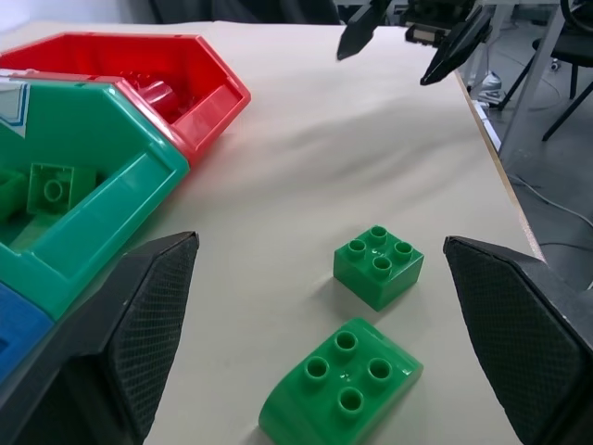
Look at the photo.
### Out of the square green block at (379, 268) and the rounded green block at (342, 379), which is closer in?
The rounded green block.

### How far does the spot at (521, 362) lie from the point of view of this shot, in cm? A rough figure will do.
7 cm.

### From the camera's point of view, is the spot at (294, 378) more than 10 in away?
No.

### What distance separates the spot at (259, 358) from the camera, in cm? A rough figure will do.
16 cm.

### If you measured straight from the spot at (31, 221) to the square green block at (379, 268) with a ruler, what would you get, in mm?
214 mm.

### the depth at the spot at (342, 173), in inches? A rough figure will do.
11 in.

